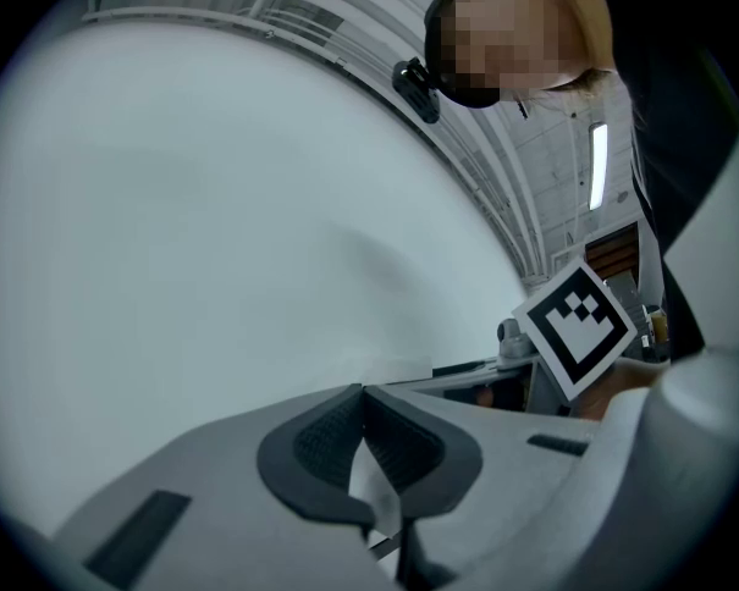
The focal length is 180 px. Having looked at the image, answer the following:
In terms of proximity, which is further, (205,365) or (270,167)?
(270,167)

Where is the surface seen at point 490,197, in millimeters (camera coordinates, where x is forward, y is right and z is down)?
(1490, 1169, -952)

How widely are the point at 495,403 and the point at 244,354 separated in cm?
21.4

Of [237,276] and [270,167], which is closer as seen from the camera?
[237,276]

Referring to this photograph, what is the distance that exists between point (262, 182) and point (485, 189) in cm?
189.8

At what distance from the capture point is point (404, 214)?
1.420 feet

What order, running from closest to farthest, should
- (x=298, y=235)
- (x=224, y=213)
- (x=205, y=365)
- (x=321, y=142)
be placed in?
(x=205, y=365), (x=224, y=213), (x=298, y=235), (x=321, y=142)

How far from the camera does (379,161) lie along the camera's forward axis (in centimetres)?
44.9

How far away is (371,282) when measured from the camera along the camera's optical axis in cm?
29.0

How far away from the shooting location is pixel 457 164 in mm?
1154

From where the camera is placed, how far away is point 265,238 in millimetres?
198

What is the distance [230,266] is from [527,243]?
3.069 m

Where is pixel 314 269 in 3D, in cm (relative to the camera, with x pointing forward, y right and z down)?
(23.0, -7.1, -3.4)

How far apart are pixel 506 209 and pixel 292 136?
214.5 centimetres

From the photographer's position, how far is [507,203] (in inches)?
59.56

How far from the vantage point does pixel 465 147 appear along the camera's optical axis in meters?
1.073

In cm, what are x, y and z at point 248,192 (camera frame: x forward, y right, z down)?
(19.6, -15.7, -13.7)

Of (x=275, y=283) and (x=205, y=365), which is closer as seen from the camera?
(x=205, y=365)

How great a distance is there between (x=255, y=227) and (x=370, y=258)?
179mm

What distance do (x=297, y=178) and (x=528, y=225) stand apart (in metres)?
2.617

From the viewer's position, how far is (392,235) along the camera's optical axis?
1.205ft

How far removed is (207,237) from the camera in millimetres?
153

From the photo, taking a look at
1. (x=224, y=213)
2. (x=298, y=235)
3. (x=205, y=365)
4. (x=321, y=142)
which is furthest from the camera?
(x=321, y=142)
